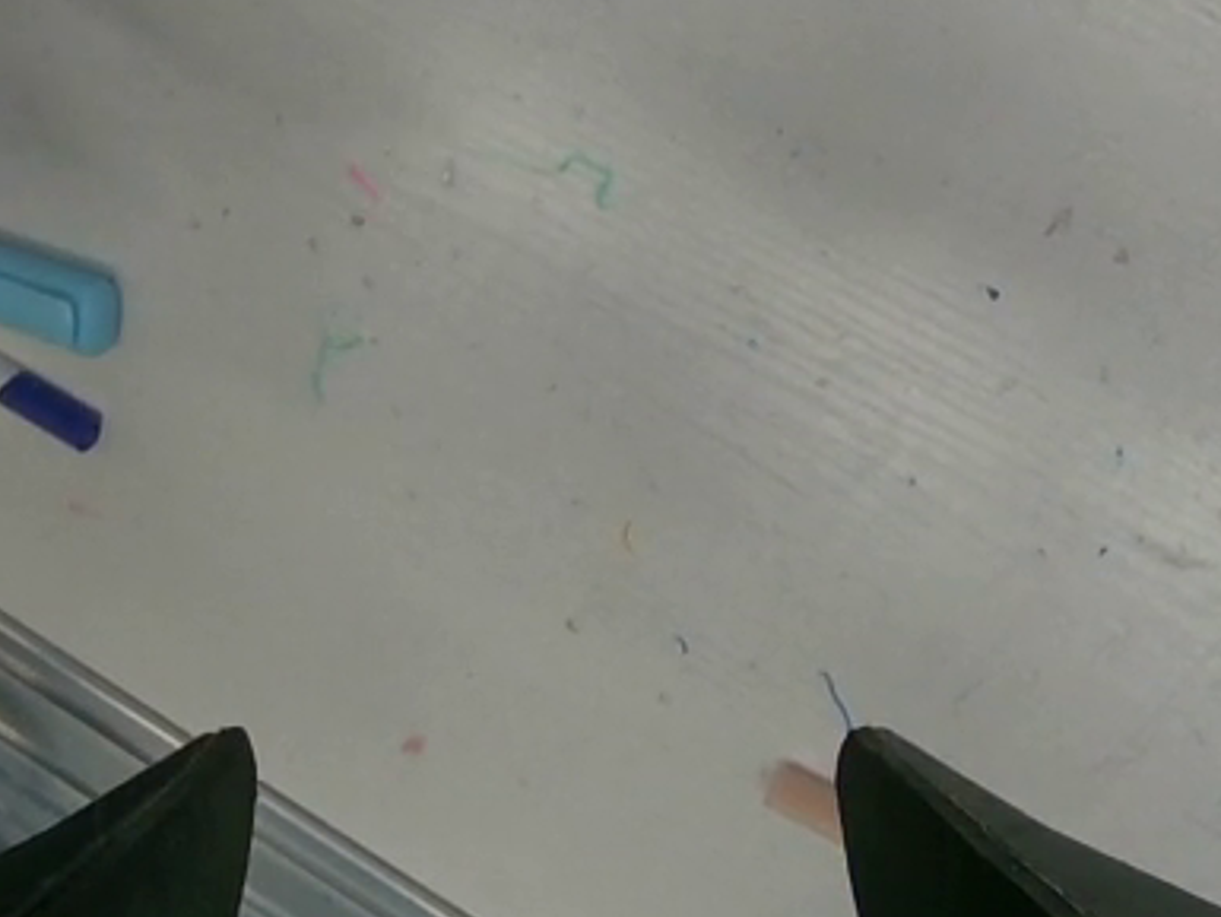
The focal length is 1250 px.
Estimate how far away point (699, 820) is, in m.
0.357
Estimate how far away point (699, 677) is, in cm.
34.0
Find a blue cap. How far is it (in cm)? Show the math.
Location: (26, 395)
Edges: (4, 380), (97, 436)
Span in the image = √((97 - 4)² + (436 - 380)²) = 109 px
Physical span ≈ 3.3 cm
Depth = focal length × physical span / span in the image = 1250 × 3.3 / 109 = 37.8 cm
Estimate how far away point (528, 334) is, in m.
0.322
